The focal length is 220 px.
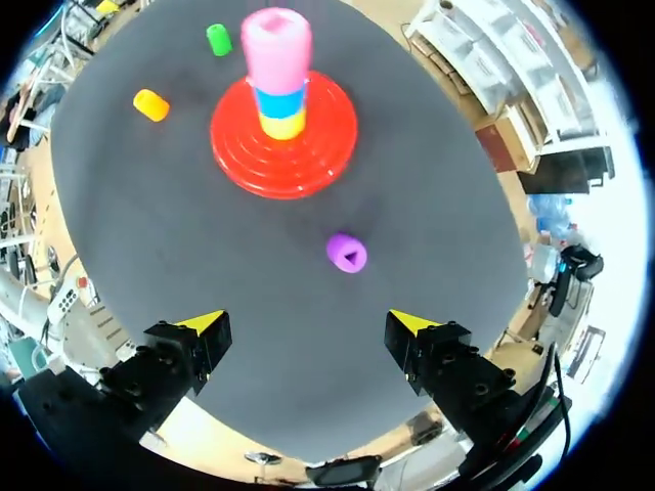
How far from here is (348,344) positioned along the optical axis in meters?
0.274

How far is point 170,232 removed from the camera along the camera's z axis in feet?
0.776

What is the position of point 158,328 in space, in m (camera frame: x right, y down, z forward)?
(-0.065, 0.037, 0.066)

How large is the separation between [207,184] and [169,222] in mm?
73

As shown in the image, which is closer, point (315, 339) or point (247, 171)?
point (247, 171)

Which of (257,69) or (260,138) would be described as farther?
(260,138)

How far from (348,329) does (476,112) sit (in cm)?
167.7

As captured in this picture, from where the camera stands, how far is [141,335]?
0.249m

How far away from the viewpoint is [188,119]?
220 millimetres

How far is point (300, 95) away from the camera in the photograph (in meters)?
0.145

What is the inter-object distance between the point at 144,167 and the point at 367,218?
314 millimetres

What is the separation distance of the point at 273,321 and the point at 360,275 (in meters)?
0.126

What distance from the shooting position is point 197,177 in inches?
9.13

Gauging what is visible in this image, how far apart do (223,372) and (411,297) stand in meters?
0.304

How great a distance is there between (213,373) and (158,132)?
37.1cm

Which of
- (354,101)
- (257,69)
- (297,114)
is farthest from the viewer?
(354,101)

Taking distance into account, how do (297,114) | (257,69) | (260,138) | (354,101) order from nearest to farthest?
(257,69)
(297,114)
(260,138)
(354,101)

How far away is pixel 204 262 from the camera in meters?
0.245

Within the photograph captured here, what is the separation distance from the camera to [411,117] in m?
0.245

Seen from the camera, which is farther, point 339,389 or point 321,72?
point 339,389

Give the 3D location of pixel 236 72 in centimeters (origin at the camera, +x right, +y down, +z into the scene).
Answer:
(-10.9, -23.1, 21.7)

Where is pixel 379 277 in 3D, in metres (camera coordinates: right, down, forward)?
(0.081, 0.049, 0.266)

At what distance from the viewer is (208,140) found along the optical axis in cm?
22.7
